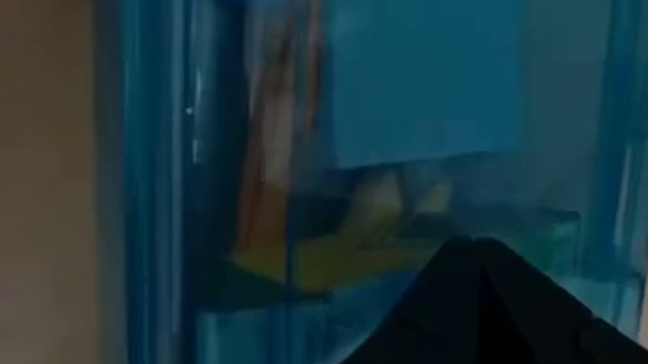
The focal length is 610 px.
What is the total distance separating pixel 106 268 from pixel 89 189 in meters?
0.017

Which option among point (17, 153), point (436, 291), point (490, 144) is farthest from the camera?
point (490, 144)

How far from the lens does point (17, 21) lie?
111 millimetres

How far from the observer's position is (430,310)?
0.074m

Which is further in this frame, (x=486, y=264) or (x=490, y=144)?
(x=490, y=144)

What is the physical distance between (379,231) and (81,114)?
0.231 ft

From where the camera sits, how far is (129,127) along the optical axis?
119 millimetres

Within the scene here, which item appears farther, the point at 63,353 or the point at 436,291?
the point at 63,353

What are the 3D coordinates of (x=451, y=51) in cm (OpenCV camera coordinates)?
(3.3, -3.4, 15.4)

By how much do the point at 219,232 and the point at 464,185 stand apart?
6.9 cm

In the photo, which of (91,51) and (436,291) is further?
(91,51)

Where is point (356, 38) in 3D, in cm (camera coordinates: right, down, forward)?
(0.8, -3.3, 13.9)

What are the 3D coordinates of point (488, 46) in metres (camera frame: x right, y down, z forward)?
(0.045, -0.037, 0.162)

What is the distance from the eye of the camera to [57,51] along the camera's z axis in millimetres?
115

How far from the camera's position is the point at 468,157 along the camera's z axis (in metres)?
0.164

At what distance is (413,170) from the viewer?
154 mm

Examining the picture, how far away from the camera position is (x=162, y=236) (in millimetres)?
127

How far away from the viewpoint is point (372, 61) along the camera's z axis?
5.59 inches

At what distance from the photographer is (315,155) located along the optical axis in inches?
5.49

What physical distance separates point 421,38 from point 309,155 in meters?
0.041

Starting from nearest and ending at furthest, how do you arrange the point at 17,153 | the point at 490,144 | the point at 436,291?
the point at 436,291 → the point at 17,153 → the point at 490,144

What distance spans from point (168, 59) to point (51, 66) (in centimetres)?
1.9
